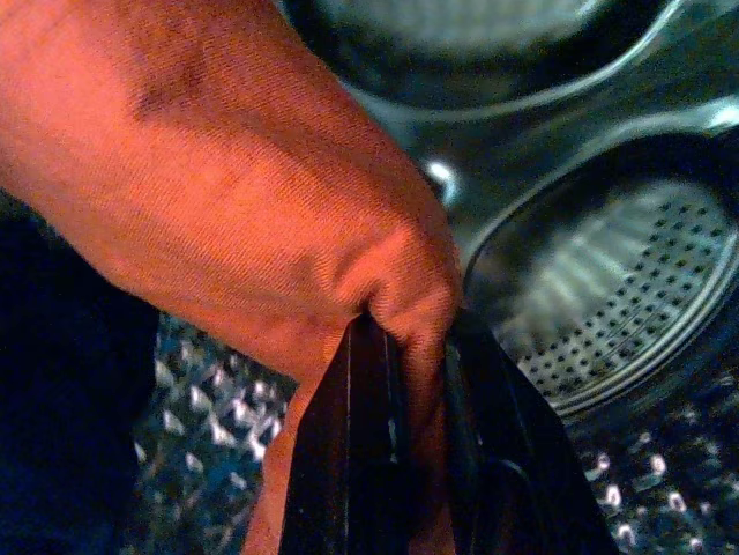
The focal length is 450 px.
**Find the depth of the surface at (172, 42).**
9.3 centimetres

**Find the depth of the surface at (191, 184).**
9.3 centimetres

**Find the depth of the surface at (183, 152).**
9.2 centimetres

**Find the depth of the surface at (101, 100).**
9.2 centimetres

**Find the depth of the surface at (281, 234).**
9.0 centimetres

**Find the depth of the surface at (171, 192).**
9.4 centimetres

